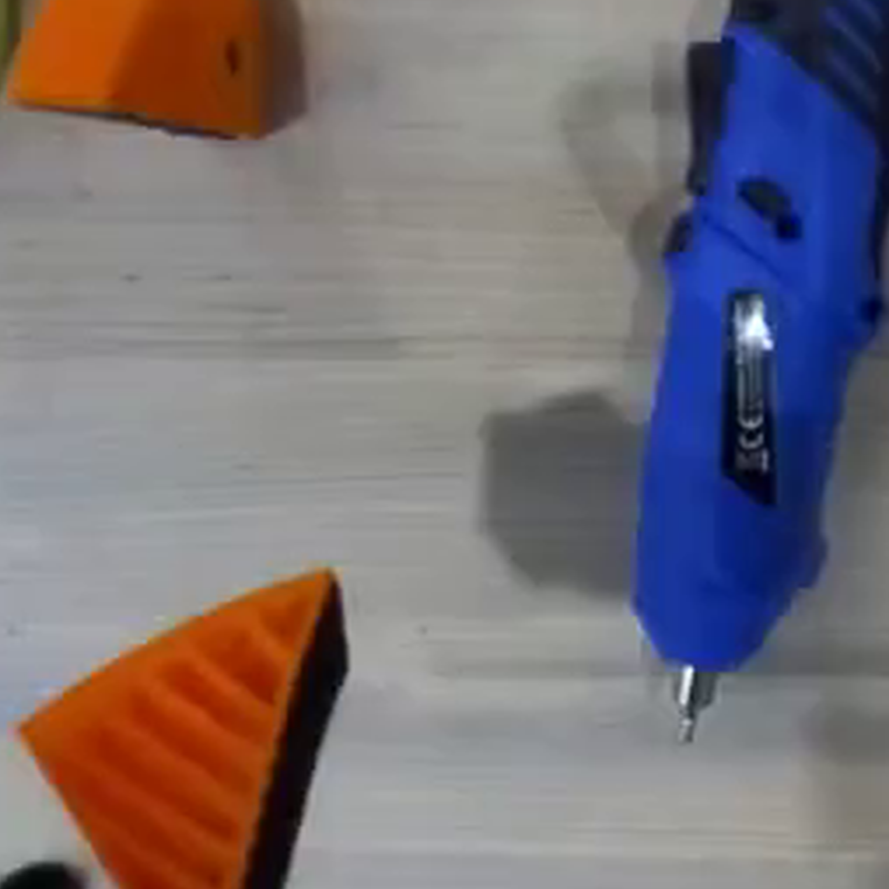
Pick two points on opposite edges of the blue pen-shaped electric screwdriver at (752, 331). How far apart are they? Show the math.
Real size ≈ 4.7 cm
Edges: (669, 318), (863, 350)
Apparent size = √((863 − 669)² + (350 − 318)²) = 197 px
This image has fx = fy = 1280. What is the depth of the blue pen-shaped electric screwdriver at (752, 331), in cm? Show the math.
Depth = focal length × real size / apparent size = 1280 × 4.7 / 197 = 30.5 cm
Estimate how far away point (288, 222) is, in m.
0.336
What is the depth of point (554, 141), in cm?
32.8
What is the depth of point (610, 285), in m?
0.336
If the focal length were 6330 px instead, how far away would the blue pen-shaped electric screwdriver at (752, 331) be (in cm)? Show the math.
Depth = focal length × real size / apparent size = 6330 × 4.7 / 197 = 151.0 cm
